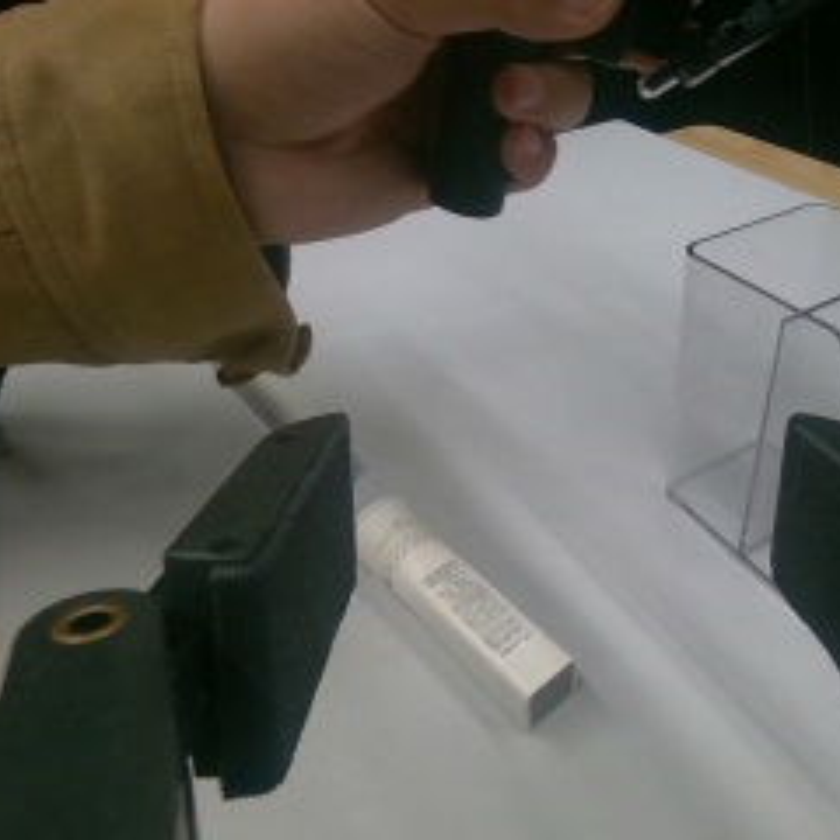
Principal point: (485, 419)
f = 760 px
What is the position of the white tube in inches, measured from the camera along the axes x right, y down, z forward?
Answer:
0.3, 2.7, 8.5
